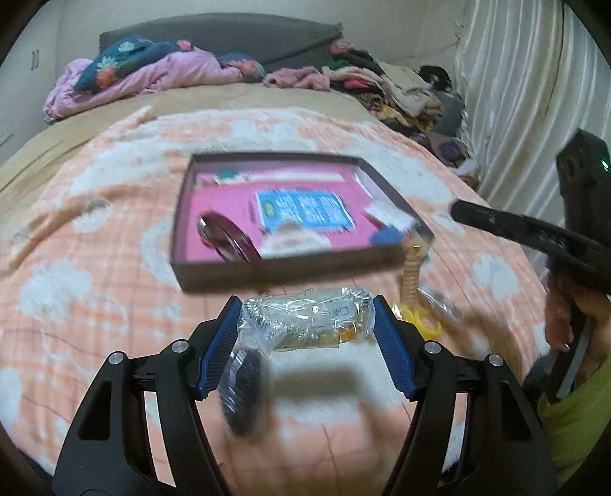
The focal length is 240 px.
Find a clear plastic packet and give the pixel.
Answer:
(305,321)

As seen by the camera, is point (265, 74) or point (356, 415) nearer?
point (356, 415)

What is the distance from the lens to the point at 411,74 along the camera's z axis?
1.429 metres

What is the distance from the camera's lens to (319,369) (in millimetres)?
178

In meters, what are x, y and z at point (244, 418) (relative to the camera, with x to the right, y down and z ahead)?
(-0.044, 0.129, 0.133)

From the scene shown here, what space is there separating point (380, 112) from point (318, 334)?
1.750 m

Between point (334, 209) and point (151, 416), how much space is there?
328mm

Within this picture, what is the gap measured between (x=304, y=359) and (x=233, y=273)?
0.319ft

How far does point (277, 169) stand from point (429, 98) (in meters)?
1.752

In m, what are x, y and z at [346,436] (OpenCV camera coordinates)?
(0.033, 0.154, 0.138)

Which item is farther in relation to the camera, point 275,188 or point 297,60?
point 297,60

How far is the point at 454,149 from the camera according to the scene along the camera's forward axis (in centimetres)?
128.2

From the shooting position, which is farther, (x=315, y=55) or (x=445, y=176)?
(x=315, y=55)

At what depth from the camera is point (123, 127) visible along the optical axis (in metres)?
0.454

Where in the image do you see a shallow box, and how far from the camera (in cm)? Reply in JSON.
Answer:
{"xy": [290, 267], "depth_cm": 21.8}

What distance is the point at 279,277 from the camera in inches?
8.83

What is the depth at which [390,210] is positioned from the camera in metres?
0.319

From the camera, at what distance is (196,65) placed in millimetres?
956

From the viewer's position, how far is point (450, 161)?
1289 millimetres
